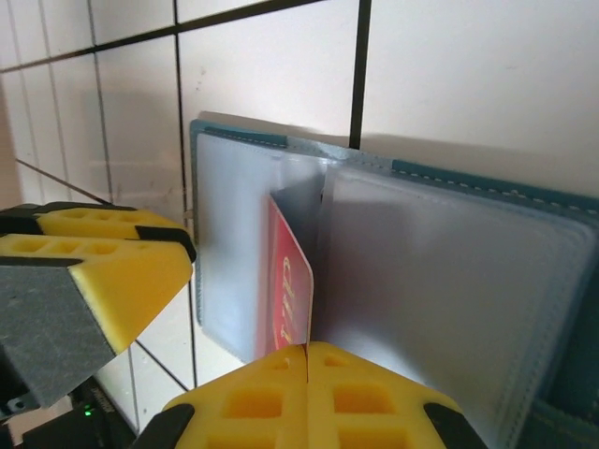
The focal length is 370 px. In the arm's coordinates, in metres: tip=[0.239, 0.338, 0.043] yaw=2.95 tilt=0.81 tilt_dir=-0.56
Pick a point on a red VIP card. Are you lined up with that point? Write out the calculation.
Red VIP card: pixel (292, 280)
Where the gripper would land if lowered vertically: (356, 335)
Error right in the picture ≈ -0.015 m
Error up in the picture ≈ 0.015 m
Picture right, in the arm's axes = (cos(yaw), sin(yaw)) = (cos(2.95), sin(2.95)) = (-0.982, 0.190)
Picture up, in the arm's axes = (-sin(yaw), cos(yaw)) = (-0.190, -0.982)
Move = error right * picture right + error up * picture up = -0.015 * (-0.982, 0.190) + 0.015 * (-0.190, -0.982) = (0.012, -0.018) m
Target = tip + move = (0.239, 0.338) + (0.012, -0.018) = (0.251, 0.320) m
Length of the move = sqrt(0.012^2 + (-0.018)^2) = 0.022 m
Lined up (within 0.02 m)? 0.022 >= 0.02, so no
